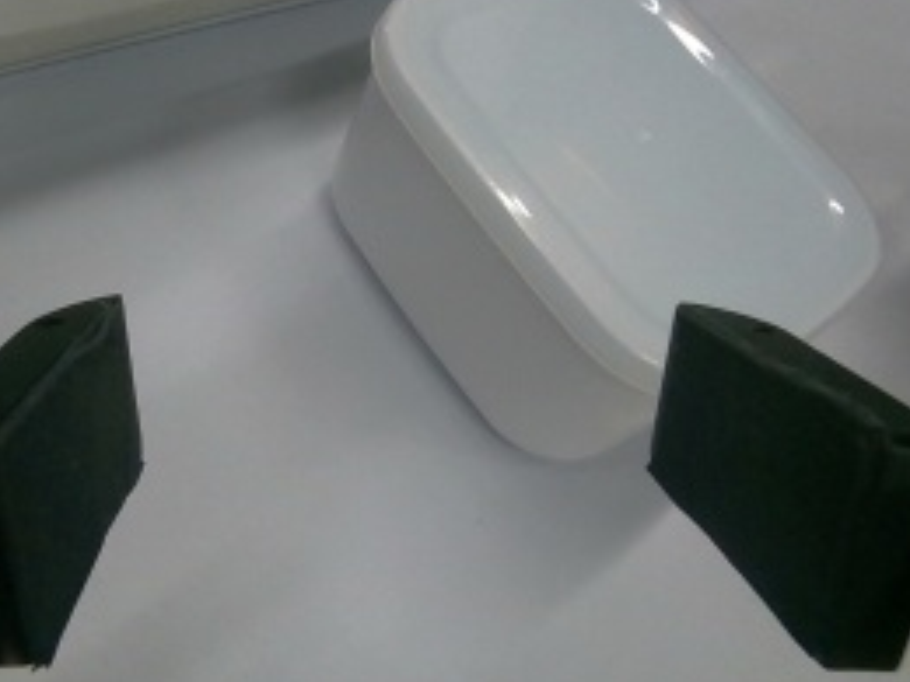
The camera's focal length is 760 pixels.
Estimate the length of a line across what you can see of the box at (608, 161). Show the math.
Real span ≈ 11.8 cm
Opposite edges: (408, 316), (735, 64)
Apparent span = √((735 - 408)² + (316 - 64)²) = 413 px
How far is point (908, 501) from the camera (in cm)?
7.2
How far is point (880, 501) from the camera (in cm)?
7.2
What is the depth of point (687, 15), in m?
0.22
